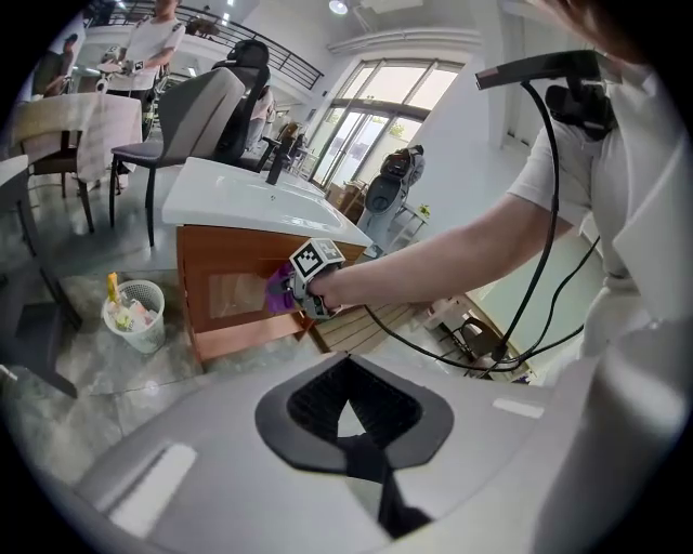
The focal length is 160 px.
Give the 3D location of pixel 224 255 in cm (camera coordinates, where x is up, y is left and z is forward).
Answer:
(5.1, 31.8, 36.8)

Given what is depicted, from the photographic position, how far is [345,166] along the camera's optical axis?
177.52 inches

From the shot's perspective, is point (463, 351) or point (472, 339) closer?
point (472, 339)

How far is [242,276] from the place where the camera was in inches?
17.67

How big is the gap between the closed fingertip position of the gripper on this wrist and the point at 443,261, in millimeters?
194

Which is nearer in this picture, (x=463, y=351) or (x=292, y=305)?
(x=292, y=305)

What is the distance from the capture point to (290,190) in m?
0.772

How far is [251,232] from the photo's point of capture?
38.0cm

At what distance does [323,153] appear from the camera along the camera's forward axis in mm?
4868

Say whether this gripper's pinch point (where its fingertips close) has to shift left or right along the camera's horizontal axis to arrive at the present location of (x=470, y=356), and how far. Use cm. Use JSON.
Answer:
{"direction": "right", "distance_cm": 225.1}

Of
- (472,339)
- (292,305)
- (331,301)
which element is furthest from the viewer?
(472,339)

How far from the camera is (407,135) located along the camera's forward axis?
330.7 centimetres

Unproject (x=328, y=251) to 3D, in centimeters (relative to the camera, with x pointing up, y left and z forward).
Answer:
(4.7, 3.5, 31.8)

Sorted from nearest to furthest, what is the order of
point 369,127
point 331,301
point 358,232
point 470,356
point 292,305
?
point 331,301 → point 292,305 → point 358,232 → point 470,356 → point 369,127

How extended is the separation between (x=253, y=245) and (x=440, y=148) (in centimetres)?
406.3

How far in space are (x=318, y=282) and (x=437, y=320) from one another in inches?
112.55

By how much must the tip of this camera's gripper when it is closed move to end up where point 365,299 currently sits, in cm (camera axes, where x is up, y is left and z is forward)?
(1.0, -2.7, 18.1)

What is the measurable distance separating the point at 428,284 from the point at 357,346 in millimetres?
1307

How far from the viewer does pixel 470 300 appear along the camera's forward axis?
1791 mm

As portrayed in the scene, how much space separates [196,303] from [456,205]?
12.077ft

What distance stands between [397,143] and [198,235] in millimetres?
4963

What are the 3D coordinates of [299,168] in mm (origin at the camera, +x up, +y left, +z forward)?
(3983, 1727, 5269)

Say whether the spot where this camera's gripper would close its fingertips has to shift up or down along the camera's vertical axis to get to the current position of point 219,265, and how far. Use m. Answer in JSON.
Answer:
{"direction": "up", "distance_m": 0.080}

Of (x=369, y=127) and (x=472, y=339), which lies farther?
(x=369, y=127)

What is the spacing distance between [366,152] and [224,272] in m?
5.158

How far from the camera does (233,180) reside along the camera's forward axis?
0.507 metres

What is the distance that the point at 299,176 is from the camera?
207.61 inches
